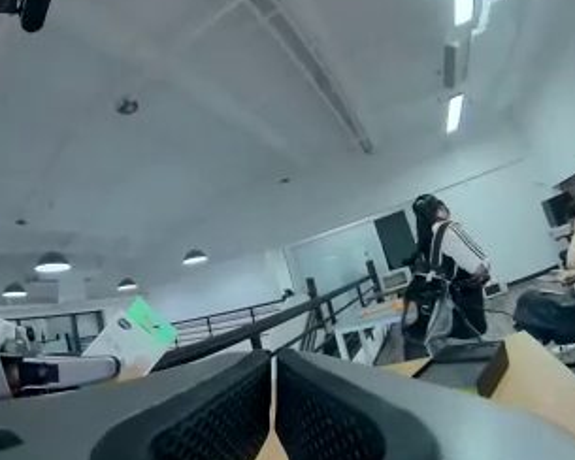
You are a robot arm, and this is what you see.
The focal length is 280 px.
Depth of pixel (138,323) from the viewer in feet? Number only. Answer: 1.1
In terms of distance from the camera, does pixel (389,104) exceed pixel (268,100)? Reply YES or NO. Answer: YES
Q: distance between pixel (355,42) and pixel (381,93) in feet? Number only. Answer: 4.1
